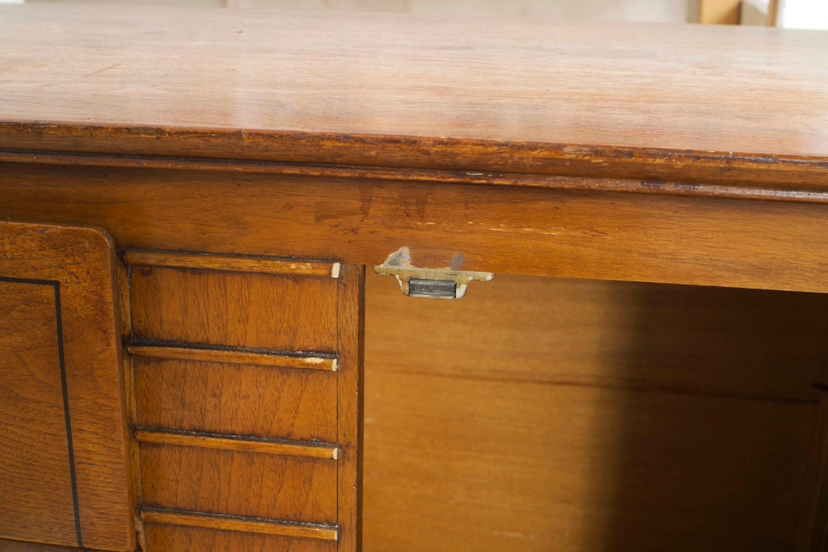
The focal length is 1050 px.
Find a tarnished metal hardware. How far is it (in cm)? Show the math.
Position in the image: (428, 277)
Edge pixels: (373, 267), (493, 277)
Apparent size = sqrt((493 - 373)^2 + (277 - 267)^2) = 120 px
Physical size: about 5.3 cm
Distance = focal length * physical size / apparent size = 1050 * 5.3 / 120 = 46.4 cm
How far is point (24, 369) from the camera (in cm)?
47.8
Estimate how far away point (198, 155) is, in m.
0.443
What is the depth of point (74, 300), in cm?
46.6
